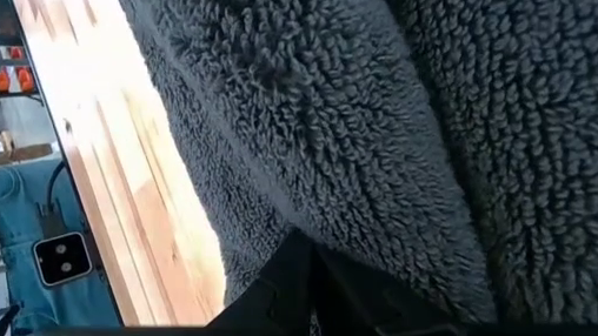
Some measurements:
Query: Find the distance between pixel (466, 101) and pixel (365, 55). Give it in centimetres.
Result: 2.3
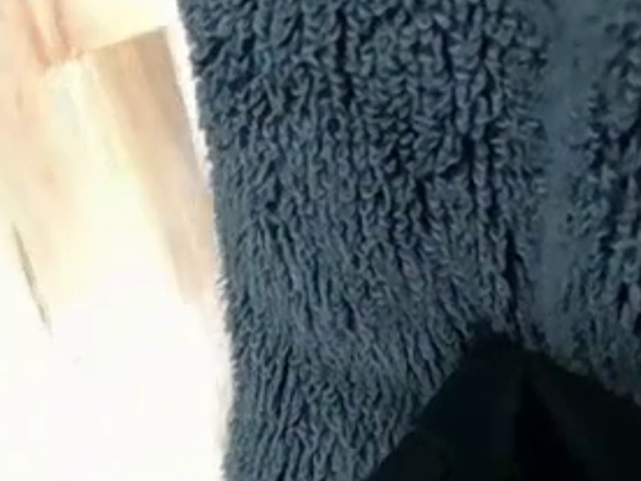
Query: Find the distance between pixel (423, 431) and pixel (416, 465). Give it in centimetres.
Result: 0.7
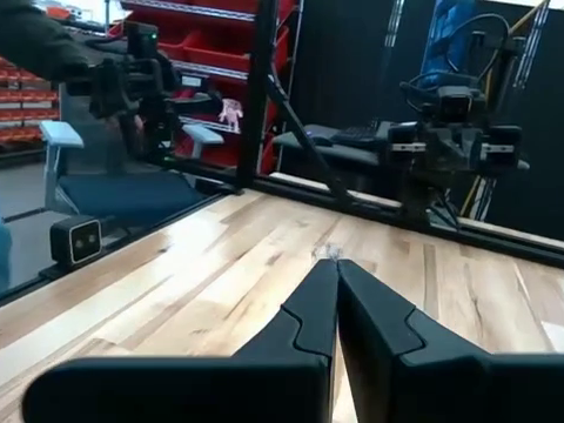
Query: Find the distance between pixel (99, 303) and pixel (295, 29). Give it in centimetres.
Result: 254.4
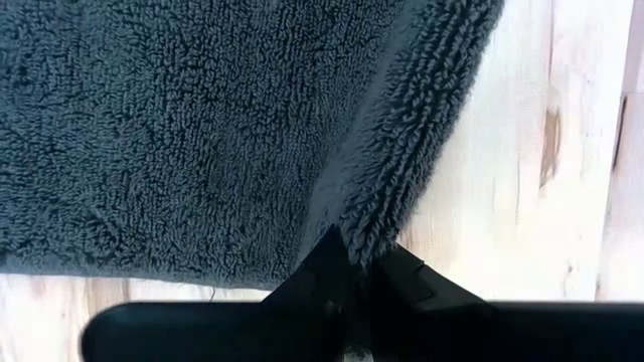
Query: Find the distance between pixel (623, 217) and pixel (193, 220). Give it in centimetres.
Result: 23.5
